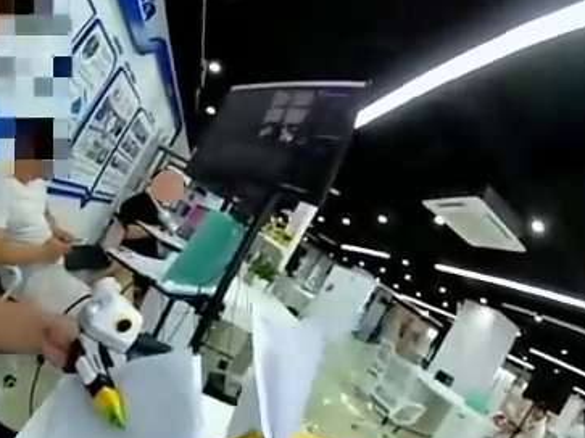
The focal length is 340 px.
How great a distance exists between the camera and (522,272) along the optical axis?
12.789ft

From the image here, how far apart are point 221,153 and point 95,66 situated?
66.56 inches

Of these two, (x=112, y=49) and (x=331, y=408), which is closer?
(x=112, y=49)

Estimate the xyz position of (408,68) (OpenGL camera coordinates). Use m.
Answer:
(0.915, 1.229, -2.409)

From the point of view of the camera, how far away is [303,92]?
946 mm

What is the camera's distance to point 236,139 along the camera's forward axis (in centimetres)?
108.2

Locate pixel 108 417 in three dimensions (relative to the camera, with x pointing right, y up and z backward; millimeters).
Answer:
(-209, -217, -293)

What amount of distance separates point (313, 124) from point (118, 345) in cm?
70.8

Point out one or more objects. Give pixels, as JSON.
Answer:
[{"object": "stand", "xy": [239, 268]}]

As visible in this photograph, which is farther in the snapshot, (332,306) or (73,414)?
(332,306)

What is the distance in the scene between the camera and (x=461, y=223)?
3355 mm

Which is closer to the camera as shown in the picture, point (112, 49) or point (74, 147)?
point (112, 49)

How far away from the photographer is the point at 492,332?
5041mm

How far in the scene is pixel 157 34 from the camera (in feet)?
8.669

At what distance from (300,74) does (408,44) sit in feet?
4.625

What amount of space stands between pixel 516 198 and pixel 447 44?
1.758 m

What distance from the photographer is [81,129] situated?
7.508 feet

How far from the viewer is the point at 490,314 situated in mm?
5186
